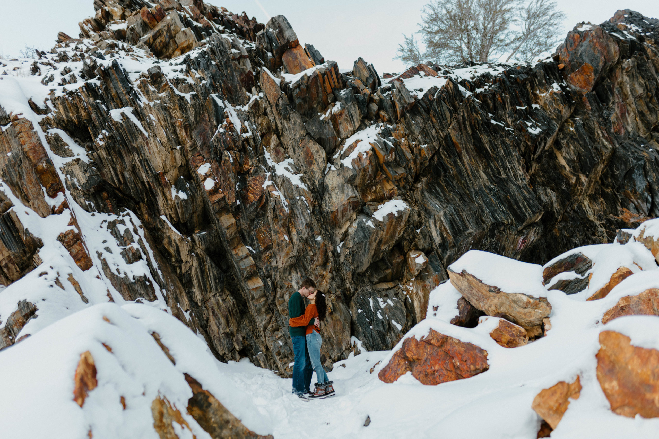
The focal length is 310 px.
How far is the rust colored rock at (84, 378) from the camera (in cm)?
195.2
